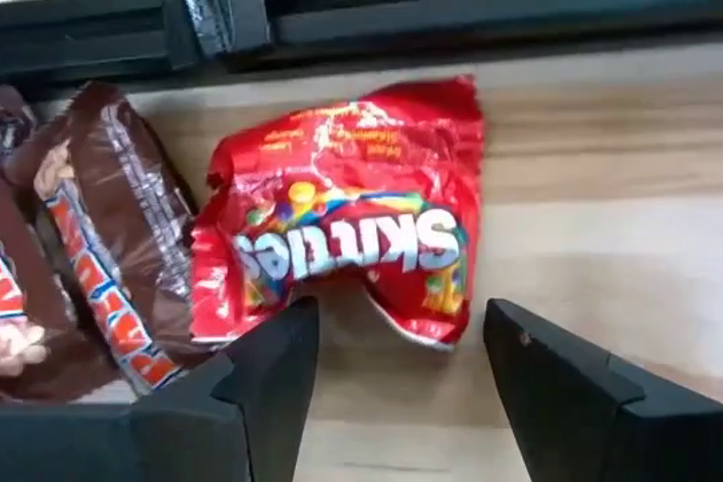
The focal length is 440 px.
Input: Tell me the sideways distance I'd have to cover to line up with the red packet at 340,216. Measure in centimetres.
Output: 1.6 to the left
